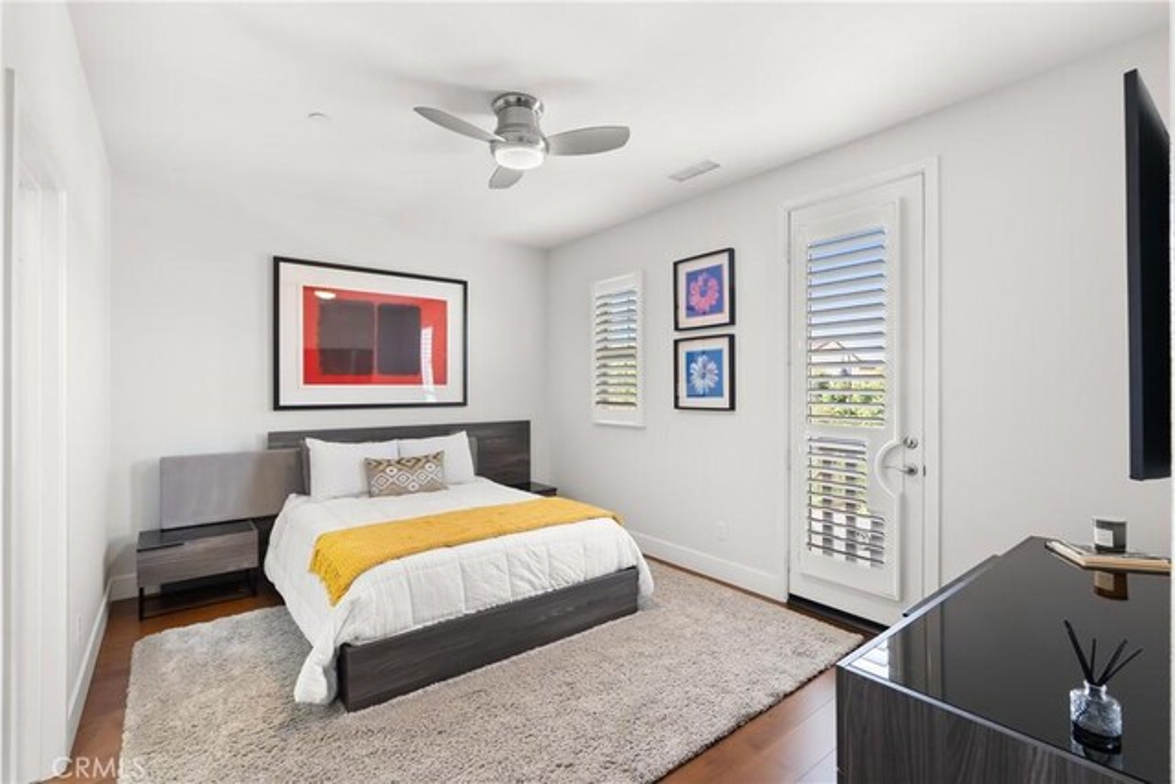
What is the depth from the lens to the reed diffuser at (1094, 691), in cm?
78.7
